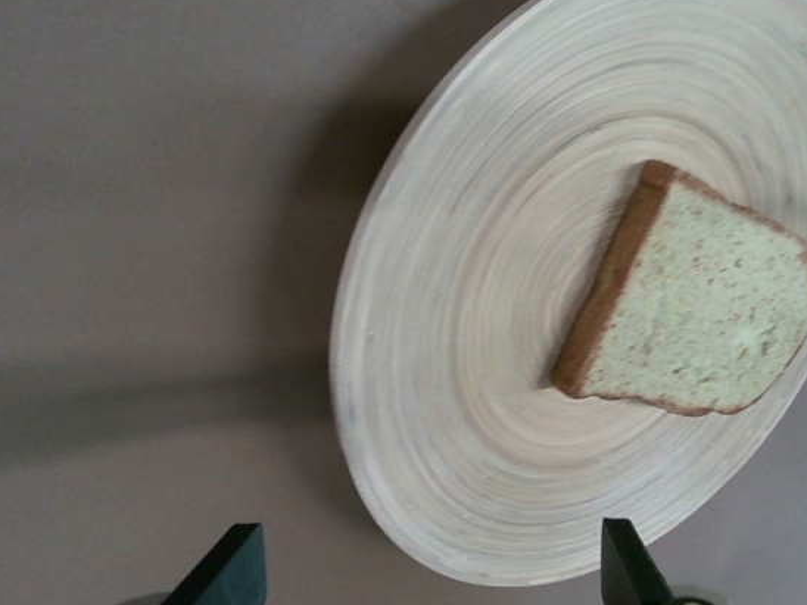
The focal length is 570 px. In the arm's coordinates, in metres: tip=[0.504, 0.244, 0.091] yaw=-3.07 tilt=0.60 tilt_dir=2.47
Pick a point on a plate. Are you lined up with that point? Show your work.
Plate: pixel (707, 66)
Where the gripper would land if it went straight down: (369, 417)
Gap right in the image ≈ 0.167 m
Gap up in the image ≈ 0.111 m
Image right, in the arm's axes = (cos(yaw), sin(yaw)) = (cos(-3.07), sin(-3.07)) = (-0.997, -0.072)
Image up, in the arm's axes = (-sin(yaw), cos(yaw)) = (0.072, -0.997)
Move = gap right × image right + gap up × image up = 0.167 × (-0.997, -0.072) + 0.111 × (0.072, -0.997) = (-0.159, -0.123) m
Target = tip + move = (0.504, 0.244) + (-0.159, -0.123) = (0.345, 0.121) m
Length of the move = √((-0.159)² + (-0.123)²) = 0.201 m
Lined up (within 0.02 m)? 0.201 ≥ 0.02, so no
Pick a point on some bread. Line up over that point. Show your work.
Bread: pixel (704, 302)
Where the gripper would land if it went straight down: (369, 417)
Gap right in the image ≈ 0.178 m
Gap up in the image ≈ 0.002 m
Image right, in the arm's axes = (cos(yaw), sin(yaw)) = (cos(-3.07), sin(-3.07)) = (-0.997, -0.072)
Image up, in the arm's axes = (-sin(yaw), cos(yaw)) = (0.072, -0.997)
Move = gap right × image right + gap up × image up = 0.178 × (-0.997, -0.072) + 0.002 × (0.072, -0.997) = (-0.177, -0.015) m
Target = tip + move = (0.504, 0.244) + (-0.177, -0.015) = (0.327, 0.229) m
Length of the move = √((-0.177)² + (-0.015)²) = 0.178 m
Already lined up (within 0.02 m)? 0.178 ≥ 0.02, so no
